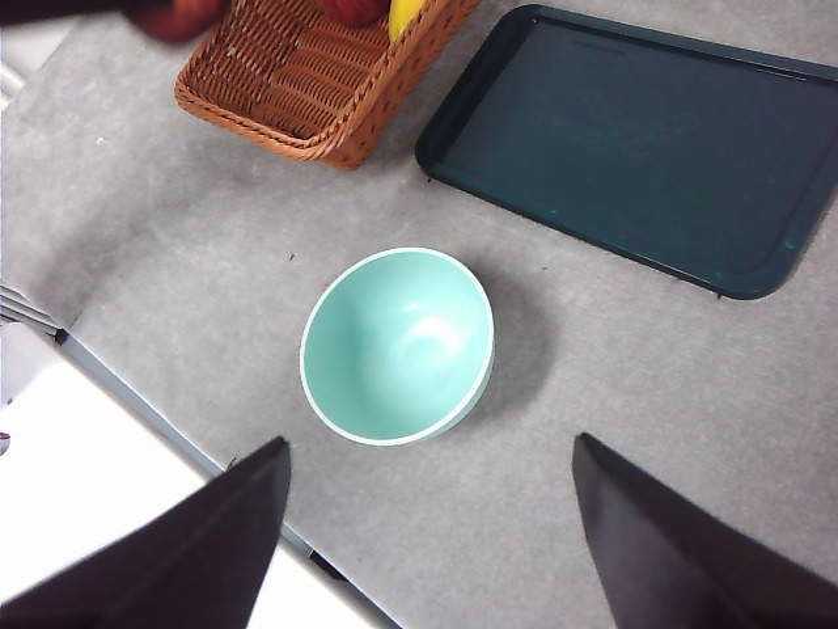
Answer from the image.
Q1. Tell me how to nudge the arm so it's aiming right at the flat dark tray at (629, 144). I need it in centimetres. Reply in plain English.
A1. 13.2 centimeters to the right and 3.4 centimeters up.

Q2. am I lined up on the bowl at (400, 345) to within 4.1 centimeters
True or false?
A2. False

Q3. By how much should the gripper move forward to bring its tips level with the flat dark tray at (629, 144)? I need it in centimetres. Reply in plain English.
A3. 30.2 centimeters forward.

